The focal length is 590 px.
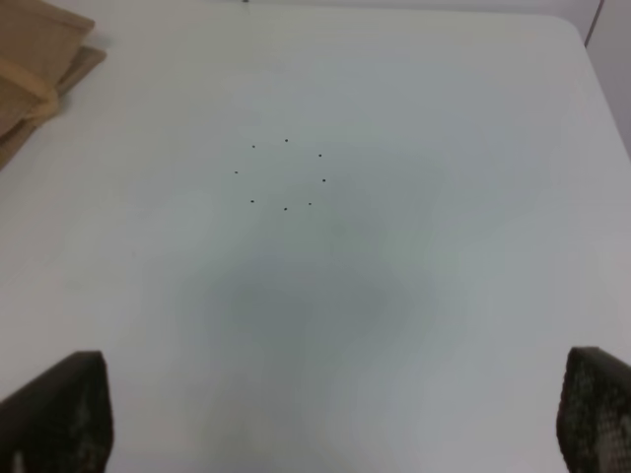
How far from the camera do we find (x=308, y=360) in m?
0.41

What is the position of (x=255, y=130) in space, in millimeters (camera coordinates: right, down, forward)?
(-54, -104, 561)

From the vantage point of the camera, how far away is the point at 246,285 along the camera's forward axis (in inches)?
17.52

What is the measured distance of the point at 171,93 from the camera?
0.60m

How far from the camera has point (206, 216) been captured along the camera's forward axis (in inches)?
19.31

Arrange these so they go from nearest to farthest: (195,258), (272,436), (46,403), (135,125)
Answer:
(46,403) → (272,436) → (195,258) → (135,125)

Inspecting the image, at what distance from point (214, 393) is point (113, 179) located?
0.744 ft

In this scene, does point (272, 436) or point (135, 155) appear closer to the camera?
point (272, 436)

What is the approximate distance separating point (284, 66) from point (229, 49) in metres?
0.07

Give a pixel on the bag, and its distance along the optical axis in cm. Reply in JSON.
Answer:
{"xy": [35, 54], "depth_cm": 56.0}

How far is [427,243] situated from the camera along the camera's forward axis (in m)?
0.47

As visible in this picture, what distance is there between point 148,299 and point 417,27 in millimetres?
442

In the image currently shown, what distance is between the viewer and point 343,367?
1.318 feet

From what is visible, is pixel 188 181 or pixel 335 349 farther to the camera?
pixel 188 181

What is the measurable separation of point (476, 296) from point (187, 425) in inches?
8.76

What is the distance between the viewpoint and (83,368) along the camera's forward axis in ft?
0.35

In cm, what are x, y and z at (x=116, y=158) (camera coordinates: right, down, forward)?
(-17.6, -7.4, 53.5)

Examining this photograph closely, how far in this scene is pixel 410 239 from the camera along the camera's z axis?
0.47 metres
